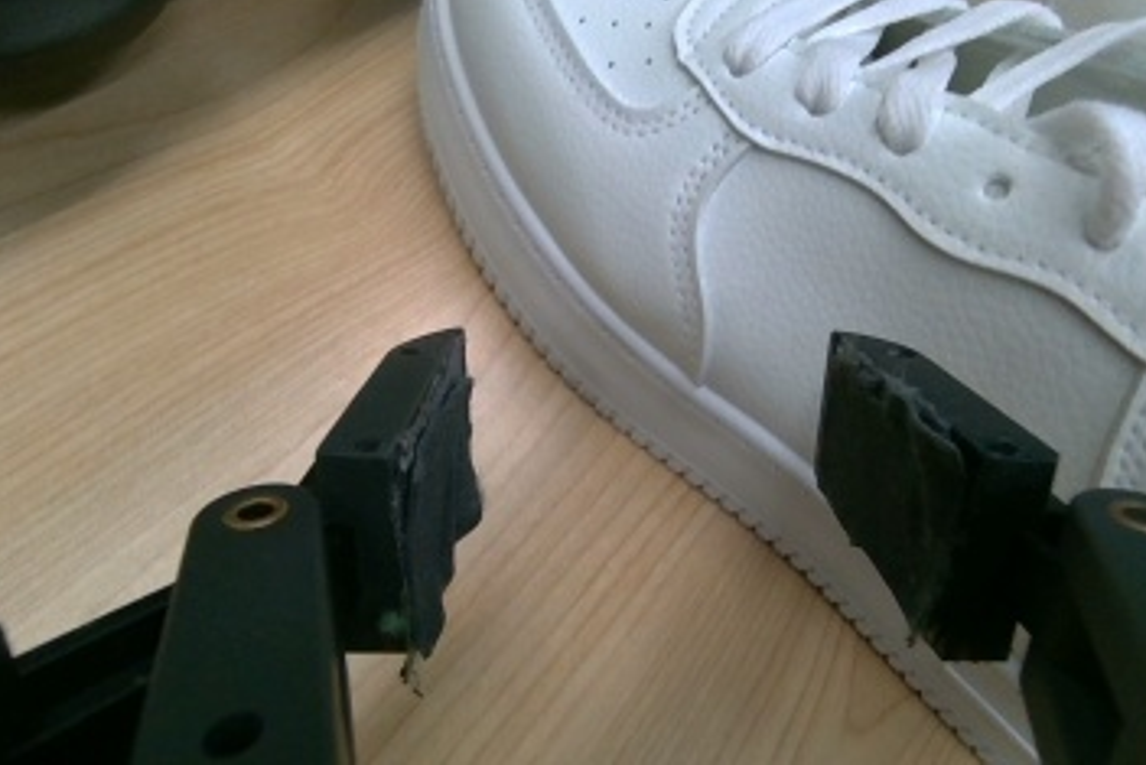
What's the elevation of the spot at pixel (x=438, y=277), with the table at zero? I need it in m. about 0.000 m
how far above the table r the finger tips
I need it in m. about 0.050 m
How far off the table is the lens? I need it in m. about 0.150 m
